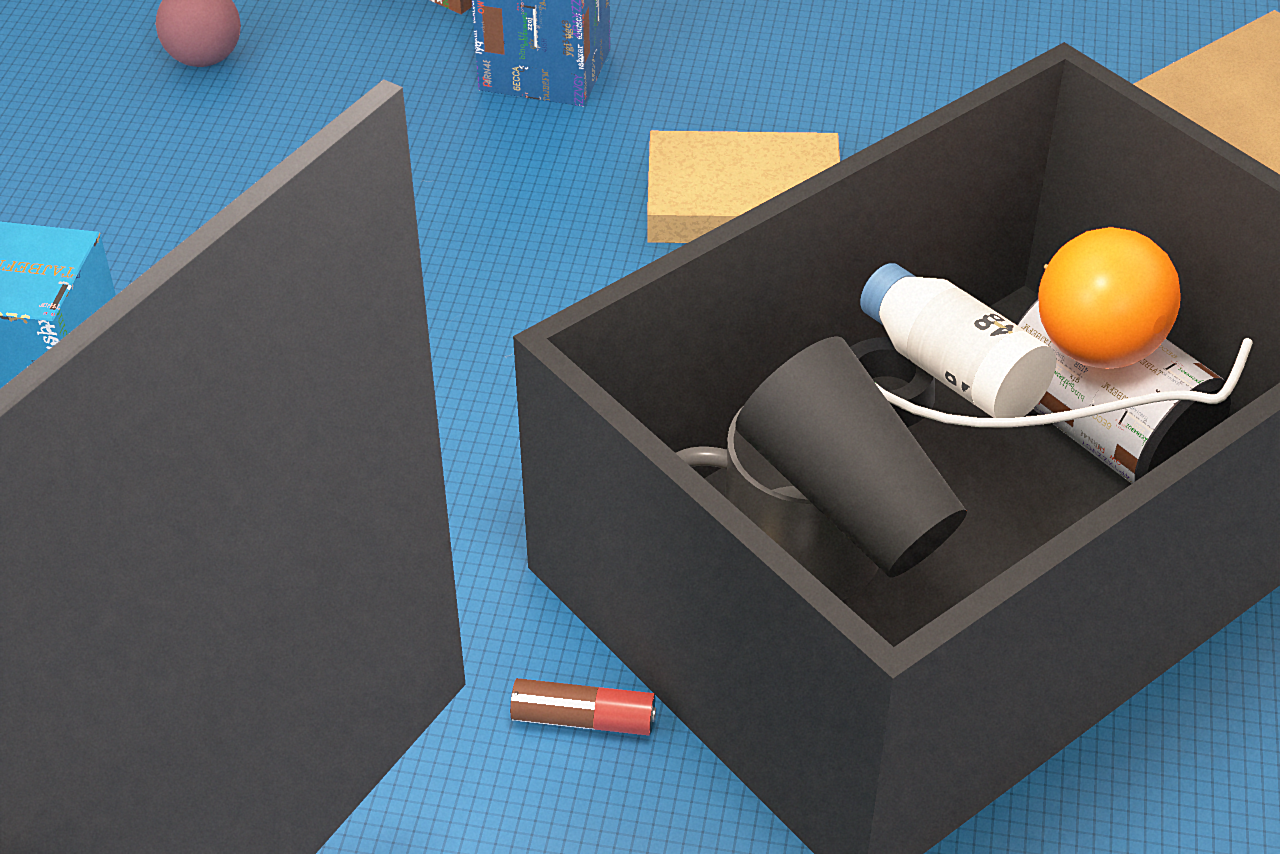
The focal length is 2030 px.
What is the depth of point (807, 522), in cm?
101.6
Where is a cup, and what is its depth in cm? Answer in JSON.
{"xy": [851, 456], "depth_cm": 95.7}
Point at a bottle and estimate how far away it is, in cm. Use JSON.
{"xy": [960, 341], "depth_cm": 99.5}
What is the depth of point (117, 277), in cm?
125.0
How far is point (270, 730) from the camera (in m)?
0.76
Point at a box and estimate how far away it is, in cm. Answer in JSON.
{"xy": [724, 176], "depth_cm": 127.9}
